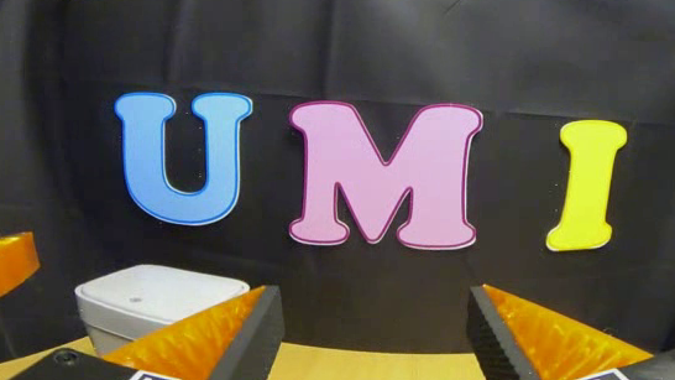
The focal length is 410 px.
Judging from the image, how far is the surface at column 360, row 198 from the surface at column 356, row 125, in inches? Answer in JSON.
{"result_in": 6}
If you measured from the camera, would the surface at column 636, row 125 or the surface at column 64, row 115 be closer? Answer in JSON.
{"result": "surface at column 636, row 125"}
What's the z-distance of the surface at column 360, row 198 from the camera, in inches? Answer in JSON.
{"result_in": 28}
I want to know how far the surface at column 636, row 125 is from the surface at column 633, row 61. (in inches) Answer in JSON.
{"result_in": 6}
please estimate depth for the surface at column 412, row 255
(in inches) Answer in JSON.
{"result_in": 29}
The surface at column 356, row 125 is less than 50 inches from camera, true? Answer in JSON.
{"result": true}
